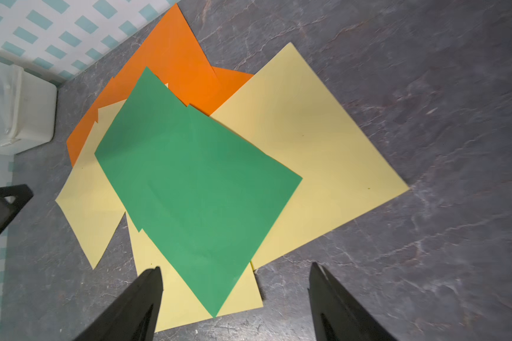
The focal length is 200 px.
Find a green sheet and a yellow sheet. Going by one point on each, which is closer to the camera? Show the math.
Green sheet: at (203, 191), depth: about 27.0 cm
Yellow sheet: at (284, 112), depth: about 23.3 cm
Depths: 23.3 < 27.0
Answer: yellow sheet
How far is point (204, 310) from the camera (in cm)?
25.0
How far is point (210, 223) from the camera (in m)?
0.260
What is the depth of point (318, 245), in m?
0.201
